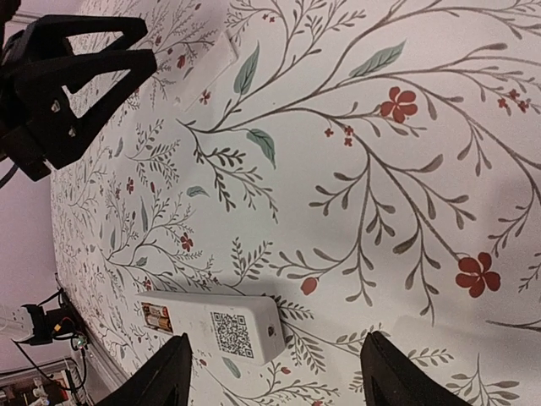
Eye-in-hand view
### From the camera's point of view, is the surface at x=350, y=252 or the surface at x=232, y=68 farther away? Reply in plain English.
The surface at x=232, y=68 is the more distant one.

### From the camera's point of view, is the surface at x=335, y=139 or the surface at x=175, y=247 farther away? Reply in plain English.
The surface at x=175, y=247 is the more distant one.

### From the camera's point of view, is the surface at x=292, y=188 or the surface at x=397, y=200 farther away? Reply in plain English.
The surface at x=292, y=188 is the more distant one.

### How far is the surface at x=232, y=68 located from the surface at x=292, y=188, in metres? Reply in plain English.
The distance is about 0.086 m.

